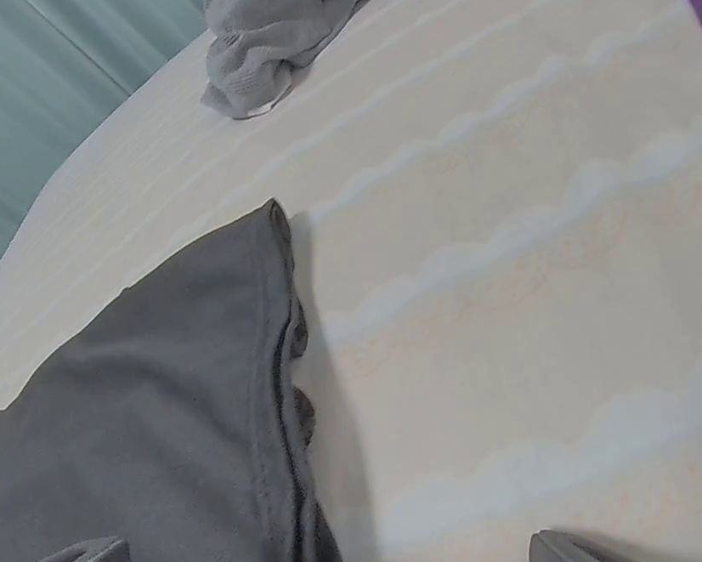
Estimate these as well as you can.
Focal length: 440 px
Question: What's the depth of pixel (83, 96) in this frame? Measure in inches. Reply in plain English.
Answer: It's roughly 59.0 inches from the lens.

Question: What's the depth of pixel (312, 65) in this frame? Measure in inches. Reply in plain English.
Answer: It's roughly 14.5 inches from the lens.

Question: What's the depth of pixel (174, 312) in this frame? Measure in inches. Reply in plain English.
Answer: It's roughly 8.2 inches from the lens.

Question: What's the depth of pixel (183, 435) in this frame? Measure in inches. Reply in plain English.
Answer: It's roughly 6.1 inches from the lens.

Question: What's the depth of pixel (289, 434) in this frame? Measure in inches. Reply in plain English.
Answer: It's roughly 5.1 inches from the lens.

